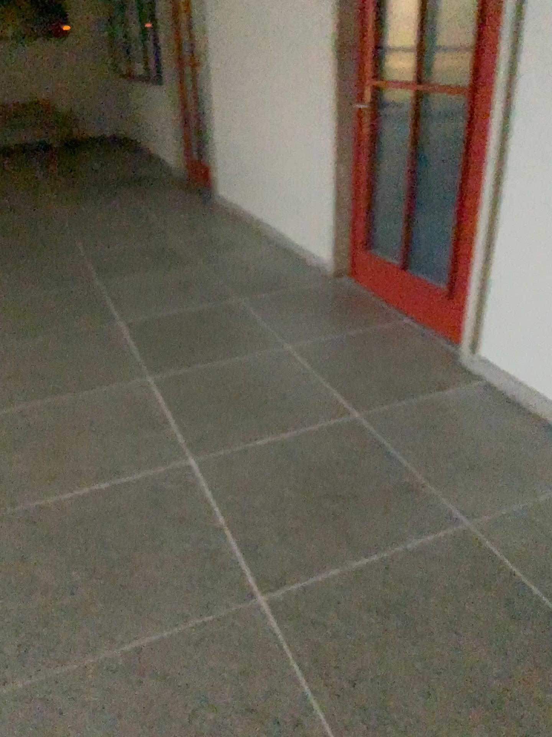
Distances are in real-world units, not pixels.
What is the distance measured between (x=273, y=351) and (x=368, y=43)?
1.65m

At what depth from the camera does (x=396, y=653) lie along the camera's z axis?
1521mm

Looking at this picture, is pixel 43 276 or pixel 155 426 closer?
pixel 155 426

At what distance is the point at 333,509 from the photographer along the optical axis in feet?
6.52

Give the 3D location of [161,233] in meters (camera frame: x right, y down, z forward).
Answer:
(-0.88, -0.98, 4.79)

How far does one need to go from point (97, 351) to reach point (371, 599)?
190cm

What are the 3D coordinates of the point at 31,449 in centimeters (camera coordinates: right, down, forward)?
(-91, 33, 233)

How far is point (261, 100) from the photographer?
4.39m

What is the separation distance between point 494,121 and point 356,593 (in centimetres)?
181

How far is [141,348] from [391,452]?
1.40m

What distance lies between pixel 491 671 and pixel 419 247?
2.44 metres

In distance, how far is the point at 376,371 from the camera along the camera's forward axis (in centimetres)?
278

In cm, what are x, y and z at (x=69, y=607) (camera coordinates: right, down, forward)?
(-56, 67, 167)

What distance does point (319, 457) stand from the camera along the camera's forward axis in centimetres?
224

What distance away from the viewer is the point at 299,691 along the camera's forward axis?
1434 mm

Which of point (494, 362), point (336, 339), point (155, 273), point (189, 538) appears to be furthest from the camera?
point (155, 273)

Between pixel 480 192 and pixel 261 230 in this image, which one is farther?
pixel 261 230

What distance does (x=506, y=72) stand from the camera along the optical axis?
230 cm

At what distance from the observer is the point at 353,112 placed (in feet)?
11.1

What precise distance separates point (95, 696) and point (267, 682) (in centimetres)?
40

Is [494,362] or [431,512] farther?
[494,362]

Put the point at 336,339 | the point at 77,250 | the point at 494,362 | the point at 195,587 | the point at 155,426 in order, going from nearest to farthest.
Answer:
the point at 195,587 → the point at 155,426 → the point at 494,362 → the point at 336,339 → the point at 77,250

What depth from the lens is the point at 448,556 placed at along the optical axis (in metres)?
1.80
